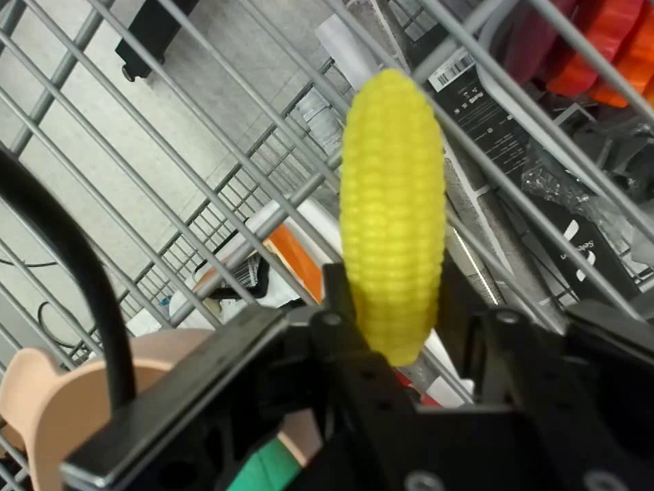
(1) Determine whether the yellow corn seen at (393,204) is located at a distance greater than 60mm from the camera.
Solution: yes
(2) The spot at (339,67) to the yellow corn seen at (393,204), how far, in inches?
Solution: approx. 24.4in
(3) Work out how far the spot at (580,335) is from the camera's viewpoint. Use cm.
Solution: approx. 12.2cm
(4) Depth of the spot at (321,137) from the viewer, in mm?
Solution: approx. 730mm
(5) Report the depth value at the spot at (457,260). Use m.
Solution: approx. 0.726m
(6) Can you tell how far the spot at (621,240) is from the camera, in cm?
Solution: approx. 58.0cm
